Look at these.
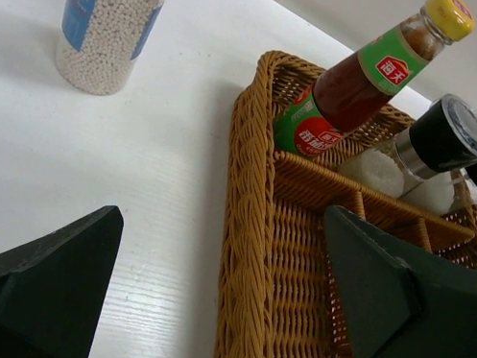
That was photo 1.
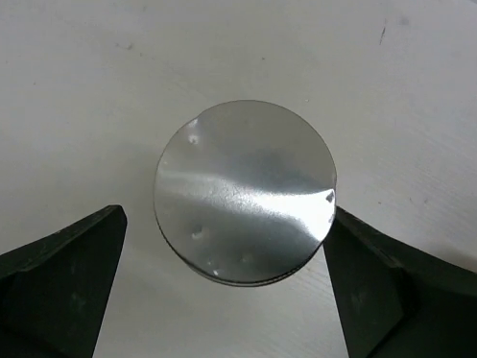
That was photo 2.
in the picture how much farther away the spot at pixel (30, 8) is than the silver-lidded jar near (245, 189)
Approximately 17.5 cm.

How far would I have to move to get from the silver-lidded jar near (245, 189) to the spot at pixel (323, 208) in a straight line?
About 2.5 cm apart.

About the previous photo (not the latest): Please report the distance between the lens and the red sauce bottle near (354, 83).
Its depth is about 26.9 cm.

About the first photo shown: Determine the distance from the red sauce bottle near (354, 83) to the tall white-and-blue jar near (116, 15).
Close to 16.9 cm.

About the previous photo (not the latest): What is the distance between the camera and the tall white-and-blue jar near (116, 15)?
23.4 cm, roughly.

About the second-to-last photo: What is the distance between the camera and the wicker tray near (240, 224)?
28.3 cm or so.

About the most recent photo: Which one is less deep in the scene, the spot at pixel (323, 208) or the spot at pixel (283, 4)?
That would be the spot at pixel (323, 208).

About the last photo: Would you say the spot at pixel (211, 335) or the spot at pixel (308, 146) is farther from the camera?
The spot at pixel (211, 335), I'd say.

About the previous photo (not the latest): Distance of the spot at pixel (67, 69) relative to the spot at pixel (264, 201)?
Close to 17.9 cm.

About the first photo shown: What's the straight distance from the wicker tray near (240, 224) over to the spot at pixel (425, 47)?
It comes to 17.4 cm.

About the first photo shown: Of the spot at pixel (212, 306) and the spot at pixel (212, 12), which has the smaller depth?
The nearer one is the spot at pixel (212, 306).

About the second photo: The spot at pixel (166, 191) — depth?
The spot at pixel (166, 191) sits about 11.9 cm away.

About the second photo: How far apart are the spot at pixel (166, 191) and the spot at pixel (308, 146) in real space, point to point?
About 4.8 cm, straight-line.

